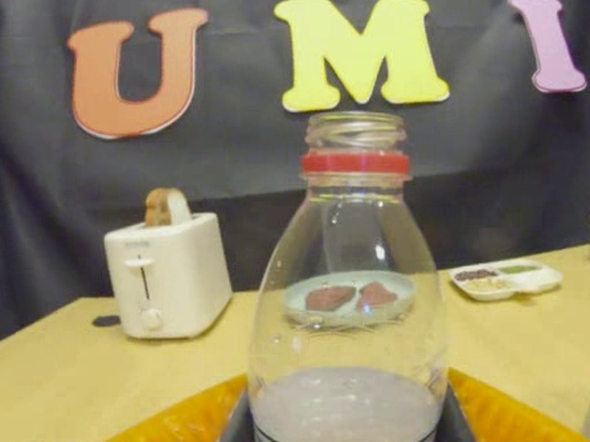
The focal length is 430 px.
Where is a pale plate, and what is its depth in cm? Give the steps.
Pixel: (351, 316)
Edge pixels: (283, 299), (412, 299)
Apparent span = 412 - 283 = 129 px
Physical span ≈ 3.3 cm
Depth = focal length * physical span / apparent span = 430 * 3.3 / 129 = 11.0 cm
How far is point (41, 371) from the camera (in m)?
0.39
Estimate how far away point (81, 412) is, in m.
0.30
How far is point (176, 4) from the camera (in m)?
0.80
